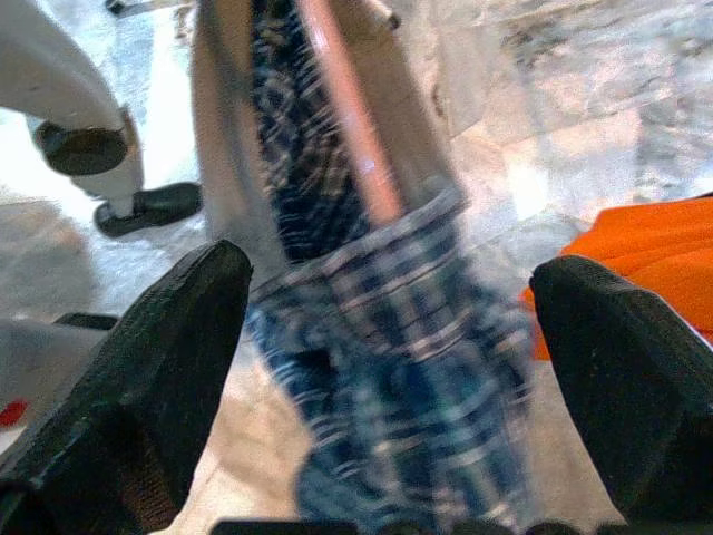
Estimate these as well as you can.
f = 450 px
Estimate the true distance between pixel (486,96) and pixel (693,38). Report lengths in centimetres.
It comes to 61.5 cm.
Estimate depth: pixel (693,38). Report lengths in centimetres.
It's about 115.2 cm away.
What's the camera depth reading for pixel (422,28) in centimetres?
The camera is 102.4 cm from pixel (422,28).
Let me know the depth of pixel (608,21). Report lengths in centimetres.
112.0 cm, roughly.
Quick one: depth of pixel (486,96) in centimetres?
Depth: 100.7 cm.
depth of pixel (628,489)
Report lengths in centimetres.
Somewhere near 7.1 cm.
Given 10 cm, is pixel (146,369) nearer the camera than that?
yes
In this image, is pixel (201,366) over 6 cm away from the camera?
yes
